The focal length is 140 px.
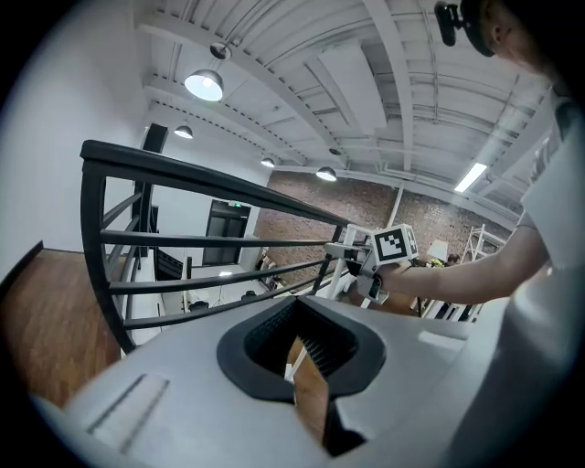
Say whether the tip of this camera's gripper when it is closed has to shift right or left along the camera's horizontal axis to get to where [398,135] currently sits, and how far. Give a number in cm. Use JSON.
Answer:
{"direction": "right", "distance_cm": 217.0}

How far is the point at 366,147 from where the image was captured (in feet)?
8.23

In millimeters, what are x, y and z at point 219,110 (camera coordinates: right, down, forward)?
(-1943, -3160, 2680)

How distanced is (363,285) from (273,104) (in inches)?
149.12

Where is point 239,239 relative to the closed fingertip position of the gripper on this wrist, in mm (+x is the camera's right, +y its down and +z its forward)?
(-226, -15, 427)

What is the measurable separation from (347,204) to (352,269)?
439.8 centimetres

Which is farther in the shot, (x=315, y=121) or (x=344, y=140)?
(x=344, y=140)

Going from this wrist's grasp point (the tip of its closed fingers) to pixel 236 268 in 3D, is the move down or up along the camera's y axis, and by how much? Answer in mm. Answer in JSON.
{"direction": "down", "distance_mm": 1947}

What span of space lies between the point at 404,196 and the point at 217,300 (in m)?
6.77

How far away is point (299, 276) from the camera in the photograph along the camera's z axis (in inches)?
202.39

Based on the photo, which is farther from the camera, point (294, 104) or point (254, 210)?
point (254, 210)

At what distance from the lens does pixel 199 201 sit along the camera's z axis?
4.79 meters

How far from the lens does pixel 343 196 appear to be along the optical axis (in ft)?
14.53

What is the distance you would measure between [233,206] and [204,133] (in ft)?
10.84

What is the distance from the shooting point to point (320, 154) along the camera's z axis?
15.546 ft

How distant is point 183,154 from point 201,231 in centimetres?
314.9

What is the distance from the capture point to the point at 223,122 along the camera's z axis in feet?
12.54

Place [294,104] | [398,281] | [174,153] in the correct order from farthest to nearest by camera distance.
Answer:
[174,153] → [294,104] → [398,281]

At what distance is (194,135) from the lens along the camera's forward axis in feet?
12.11

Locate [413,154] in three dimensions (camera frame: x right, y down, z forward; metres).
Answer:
(2.857, -1.807, 2.443)

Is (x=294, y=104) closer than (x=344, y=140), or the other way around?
(x=294, y=104)

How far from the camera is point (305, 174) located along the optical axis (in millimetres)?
5514

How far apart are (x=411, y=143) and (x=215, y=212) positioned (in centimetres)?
684.1

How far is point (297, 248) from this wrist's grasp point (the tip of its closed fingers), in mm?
5389

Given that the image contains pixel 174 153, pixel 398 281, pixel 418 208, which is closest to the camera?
pixel 398 281

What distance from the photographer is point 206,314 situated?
20.15 inches

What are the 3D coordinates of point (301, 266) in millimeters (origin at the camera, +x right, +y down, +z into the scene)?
(51, 256, 957)
